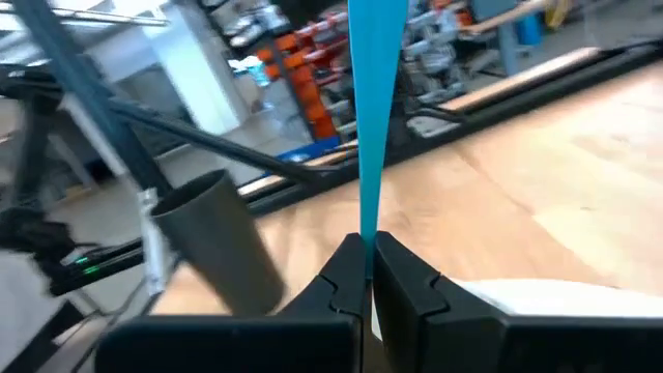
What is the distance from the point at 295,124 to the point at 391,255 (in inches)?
105.19

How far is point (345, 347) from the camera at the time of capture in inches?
1.39

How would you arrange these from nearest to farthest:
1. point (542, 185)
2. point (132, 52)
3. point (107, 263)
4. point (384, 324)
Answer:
1. point (384, 324)
2. point (542, 185)
3. point (107, 263)
4. point (132, 52)

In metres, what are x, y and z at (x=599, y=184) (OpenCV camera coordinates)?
(0.226, -0.003, 0.280)

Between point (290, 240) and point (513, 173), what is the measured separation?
10.30 inches

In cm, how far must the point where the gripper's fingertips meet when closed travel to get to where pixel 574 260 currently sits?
19.6

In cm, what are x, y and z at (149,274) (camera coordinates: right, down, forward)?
(-24.7, 11.6, 45.1)

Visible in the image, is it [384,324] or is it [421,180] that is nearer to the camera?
[384,324]

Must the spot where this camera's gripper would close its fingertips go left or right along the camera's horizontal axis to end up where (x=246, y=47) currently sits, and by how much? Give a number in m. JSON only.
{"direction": "left", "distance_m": 0.073}

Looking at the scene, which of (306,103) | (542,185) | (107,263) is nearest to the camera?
(542,185)

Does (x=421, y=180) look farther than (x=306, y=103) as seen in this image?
No

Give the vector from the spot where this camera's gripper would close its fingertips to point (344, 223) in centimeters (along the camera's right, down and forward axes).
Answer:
(0.4, 2.3, 28.8)

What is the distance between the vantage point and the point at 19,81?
0.48 metres

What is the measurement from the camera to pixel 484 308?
0.199ft

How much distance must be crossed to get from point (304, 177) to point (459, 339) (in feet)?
1.51

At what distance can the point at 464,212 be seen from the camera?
0.32 m

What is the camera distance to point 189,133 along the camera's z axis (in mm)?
465

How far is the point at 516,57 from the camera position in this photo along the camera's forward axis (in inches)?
84.93

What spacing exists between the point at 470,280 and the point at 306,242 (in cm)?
19.8

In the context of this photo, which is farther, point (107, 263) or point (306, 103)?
point (306, 103)

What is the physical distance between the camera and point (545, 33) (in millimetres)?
3502

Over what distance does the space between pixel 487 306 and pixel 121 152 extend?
52.6 cm

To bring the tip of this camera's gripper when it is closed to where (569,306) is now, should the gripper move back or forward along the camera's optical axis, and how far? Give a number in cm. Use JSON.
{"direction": "forward", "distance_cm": 8.8}

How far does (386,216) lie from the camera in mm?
374

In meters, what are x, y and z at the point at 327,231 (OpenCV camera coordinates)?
(-0.005, 0.051, 0.396)

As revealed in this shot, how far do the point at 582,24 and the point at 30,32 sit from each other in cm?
468.7

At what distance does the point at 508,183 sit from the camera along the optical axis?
1.093 ft
